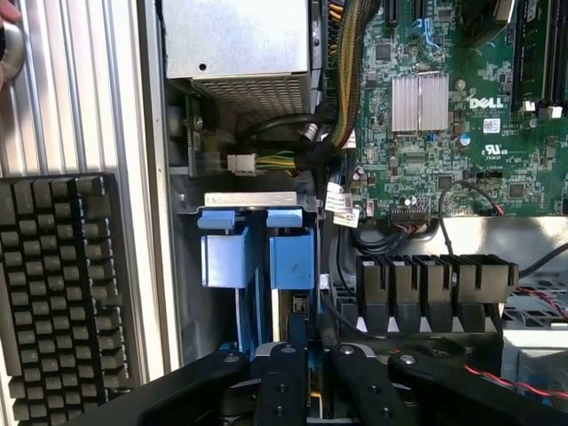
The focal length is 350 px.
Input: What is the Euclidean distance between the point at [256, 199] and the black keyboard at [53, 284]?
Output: approx. 0.263 metres
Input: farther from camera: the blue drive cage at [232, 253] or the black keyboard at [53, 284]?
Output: the black keyboard
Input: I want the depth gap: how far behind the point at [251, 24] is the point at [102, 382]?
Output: approx. 0.185 metres
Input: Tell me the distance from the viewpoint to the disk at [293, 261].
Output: approx. 0.171 metres
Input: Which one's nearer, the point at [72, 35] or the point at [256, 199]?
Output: the point at [256, 199]
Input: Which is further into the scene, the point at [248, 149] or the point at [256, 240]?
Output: the point at [248, 149]
